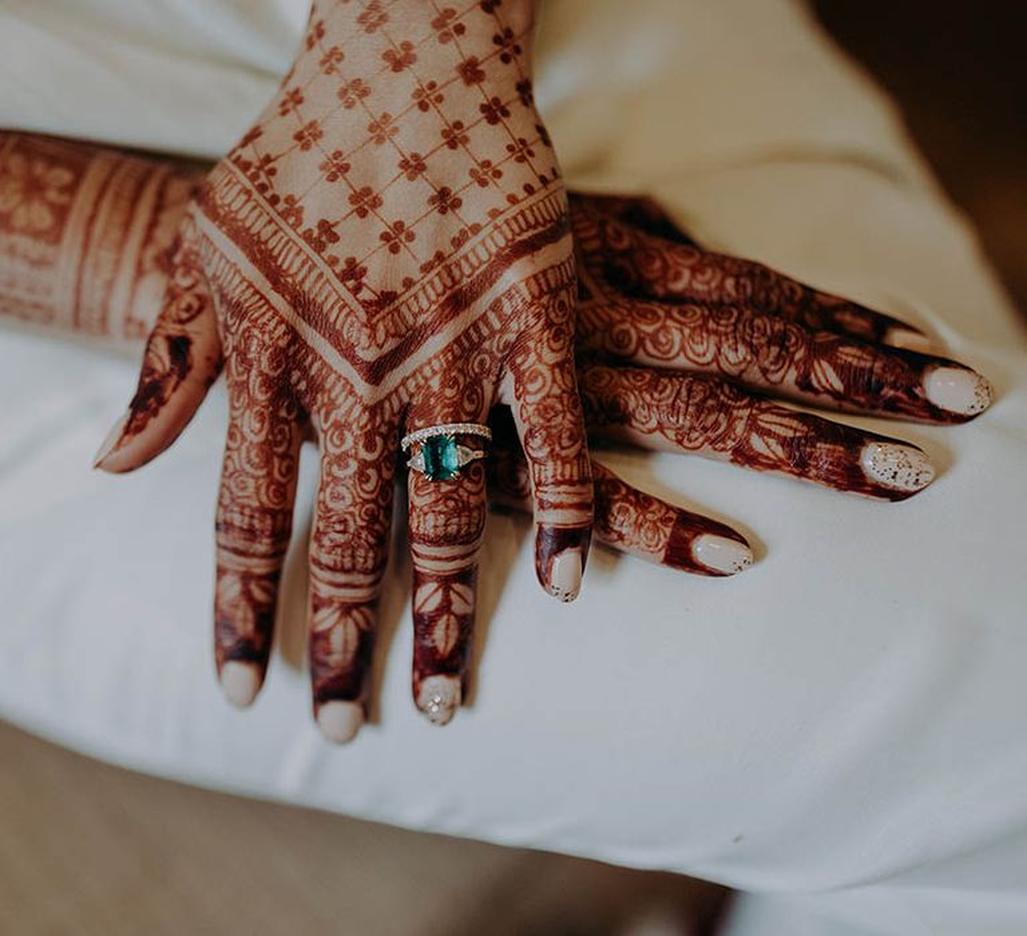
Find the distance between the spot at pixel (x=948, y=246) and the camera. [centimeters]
37.2
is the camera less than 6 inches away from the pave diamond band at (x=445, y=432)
No.
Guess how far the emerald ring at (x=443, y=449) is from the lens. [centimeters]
29.4
